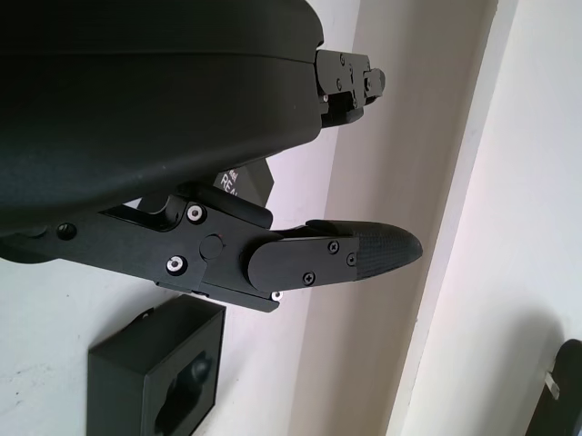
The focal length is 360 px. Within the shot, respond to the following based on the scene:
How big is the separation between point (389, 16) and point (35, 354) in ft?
1.666

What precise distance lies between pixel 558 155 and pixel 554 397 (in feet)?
1.193

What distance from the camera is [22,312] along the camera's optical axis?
142 mm

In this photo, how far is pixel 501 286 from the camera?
53.0 cm

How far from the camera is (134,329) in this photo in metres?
0.200

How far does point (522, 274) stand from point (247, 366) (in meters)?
0.415

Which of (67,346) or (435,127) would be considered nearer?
(67,346)

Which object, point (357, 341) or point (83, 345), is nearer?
point (83, 345)

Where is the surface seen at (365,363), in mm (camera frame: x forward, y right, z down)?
(586, 123, 246)

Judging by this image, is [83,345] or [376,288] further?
[376,288]

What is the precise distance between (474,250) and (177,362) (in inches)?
18.41

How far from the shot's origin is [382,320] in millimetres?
559

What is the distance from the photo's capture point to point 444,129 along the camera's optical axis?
47.2 cm

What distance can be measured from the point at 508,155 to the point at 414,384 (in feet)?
1.206

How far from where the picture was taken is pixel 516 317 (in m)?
0.538

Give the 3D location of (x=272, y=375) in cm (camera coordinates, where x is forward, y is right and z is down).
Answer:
(49.8, -2.5, 22.6)

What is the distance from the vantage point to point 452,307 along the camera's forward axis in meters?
0.552

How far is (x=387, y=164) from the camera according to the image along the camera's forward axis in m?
0.505

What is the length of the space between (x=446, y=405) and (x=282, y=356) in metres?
0.311

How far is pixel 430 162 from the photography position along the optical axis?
48.6 cm

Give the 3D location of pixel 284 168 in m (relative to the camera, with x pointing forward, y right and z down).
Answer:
(0.366, -0.006, -0.047)
